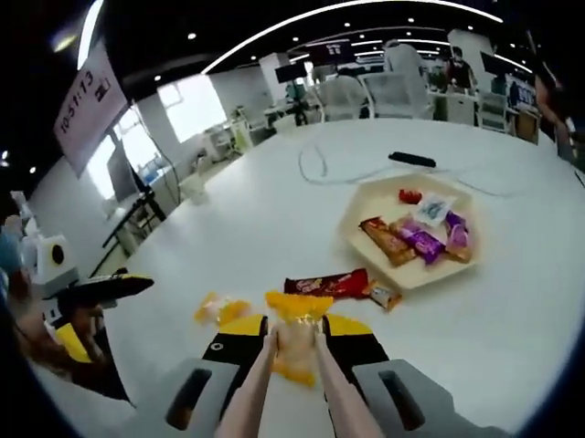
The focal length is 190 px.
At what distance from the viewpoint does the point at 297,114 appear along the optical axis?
3.436 meters

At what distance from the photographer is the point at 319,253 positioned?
0.258m

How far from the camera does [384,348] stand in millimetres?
141

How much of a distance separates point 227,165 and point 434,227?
3.927 metres

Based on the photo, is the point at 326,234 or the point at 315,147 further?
the point at 315,147

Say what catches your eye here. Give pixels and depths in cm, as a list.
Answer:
- yellow packet [218,309]: 20.6 cm
- orange-yellow snack packet [294,351]: 10.5 cm
- white counter [274,210]: 37.3 cm
- red chocolate bar [325,284]: 20.5 cm

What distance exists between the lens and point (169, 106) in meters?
3.200

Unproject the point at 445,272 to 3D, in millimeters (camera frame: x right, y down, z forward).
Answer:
(168, 52, 165)

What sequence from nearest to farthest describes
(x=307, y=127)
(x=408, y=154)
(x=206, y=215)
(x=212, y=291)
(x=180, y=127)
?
(x=212, y=291), (x=408, y=154), (x=206, y=215), (x=307, y=127), (x=180, y=127)

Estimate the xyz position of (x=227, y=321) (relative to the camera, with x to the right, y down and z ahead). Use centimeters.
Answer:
(-8.0, 11.1, 19.5)

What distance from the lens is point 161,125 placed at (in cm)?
321.0

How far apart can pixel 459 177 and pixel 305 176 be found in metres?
0.351

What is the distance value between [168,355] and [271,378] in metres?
0.161

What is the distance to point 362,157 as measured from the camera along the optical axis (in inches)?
17.57

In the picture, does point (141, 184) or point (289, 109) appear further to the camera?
point (289, 109)

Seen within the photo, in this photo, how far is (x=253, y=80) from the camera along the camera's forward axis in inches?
179.47

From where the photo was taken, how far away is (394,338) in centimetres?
14.5

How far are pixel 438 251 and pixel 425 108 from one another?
1700 millimetres
